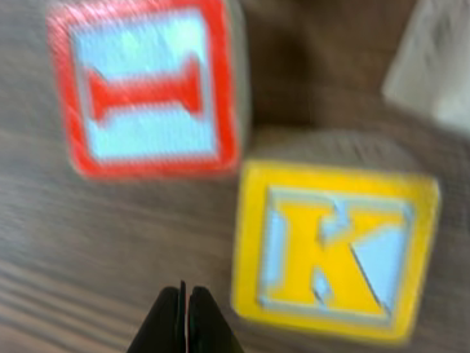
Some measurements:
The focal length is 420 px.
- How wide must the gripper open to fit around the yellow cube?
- approximately 3.0 cm
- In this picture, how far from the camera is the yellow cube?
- approximately 6.7 cm
